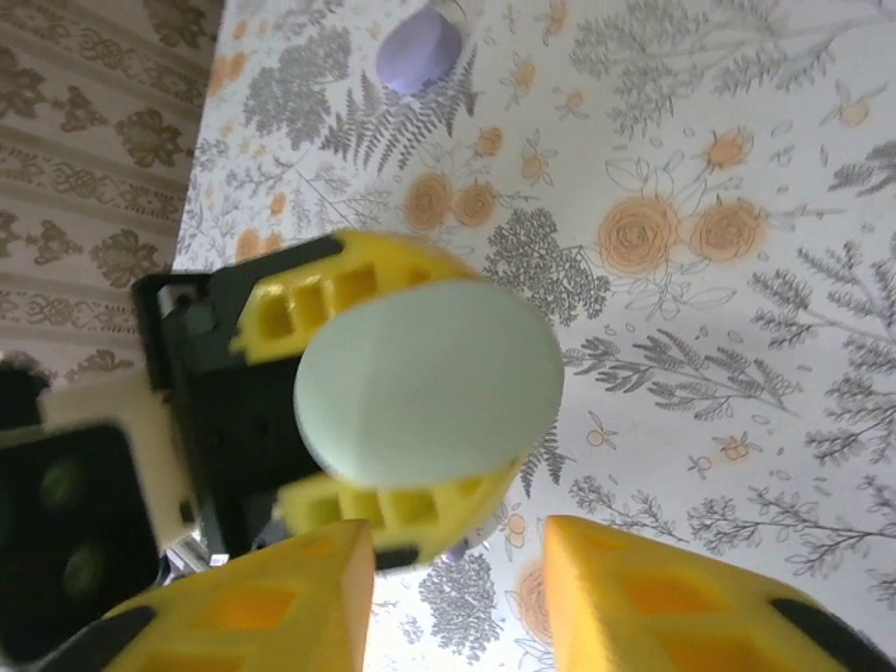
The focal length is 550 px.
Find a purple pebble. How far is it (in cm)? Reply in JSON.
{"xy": [417, 49], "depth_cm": 35.1}
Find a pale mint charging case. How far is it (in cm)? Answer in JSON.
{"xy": [427, 387], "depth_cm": 11.4}
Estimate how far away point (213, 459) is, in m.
0.149
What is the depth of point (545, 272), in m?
0.305
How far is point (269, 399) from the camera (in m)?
0.160
